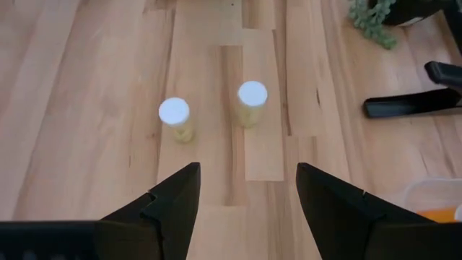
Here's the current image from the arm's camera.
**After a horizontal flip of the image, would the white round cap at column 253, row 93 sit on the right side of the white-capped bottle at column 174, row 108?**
No.

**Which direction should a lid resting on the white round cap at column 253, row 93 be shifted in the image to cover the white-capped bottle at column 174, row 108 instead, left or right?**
Left.

